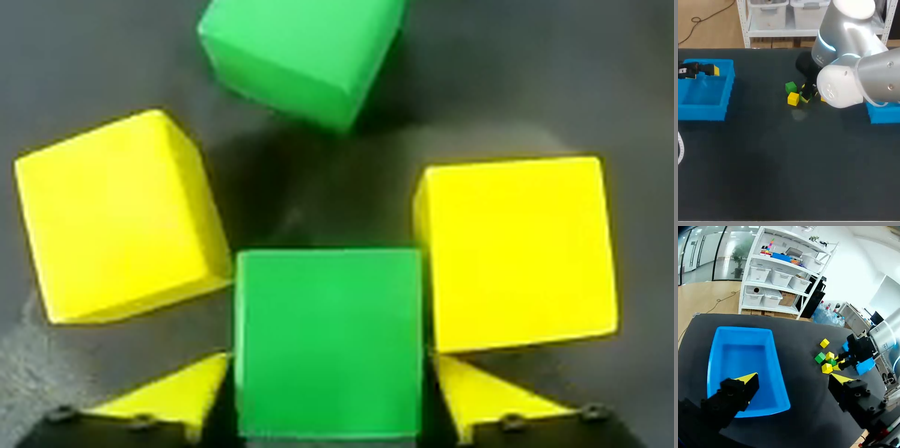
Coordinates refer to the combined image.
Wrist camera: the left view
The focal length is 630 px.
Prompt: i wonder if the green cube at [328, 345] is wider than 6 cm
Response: No

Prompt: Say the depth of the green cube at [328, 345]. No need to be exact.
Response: Approximately 9 cm

